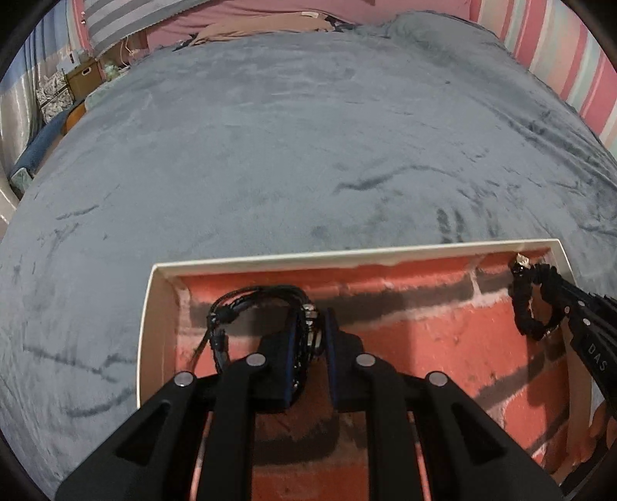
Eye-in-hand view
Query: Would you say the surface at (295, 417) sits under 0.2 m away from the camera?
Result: yes
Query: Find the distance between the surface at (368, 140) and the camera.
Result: Roughly 0.224 m.
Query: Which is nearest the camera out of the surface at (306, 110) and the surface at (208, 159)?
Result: It looks like the surface at (208, 159) is nearer.
